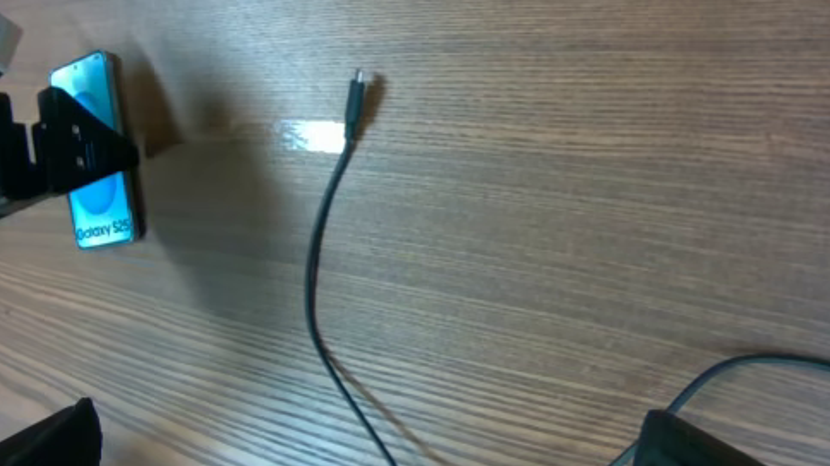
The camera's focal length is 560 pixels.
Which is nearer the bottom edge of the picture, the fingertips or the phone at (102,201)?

The fingertips.

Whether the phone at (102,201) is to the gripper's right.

No.

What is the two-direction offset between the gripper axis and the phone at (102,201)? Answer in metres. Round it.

0.20 to the left, then 0.08 down

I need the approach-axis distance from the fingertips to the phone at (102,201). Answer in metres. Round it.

0.32

